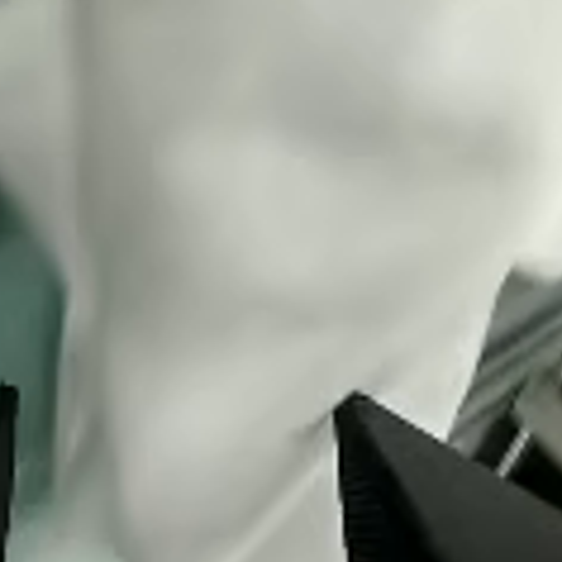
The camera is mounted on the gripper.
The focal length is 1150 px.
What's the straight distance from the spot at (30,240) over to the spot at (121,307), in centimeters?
Looks like 3.0 cm.
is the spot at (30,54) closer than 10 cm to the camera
no
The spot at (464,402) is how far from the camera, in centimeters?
Roughly 48.7 cm.
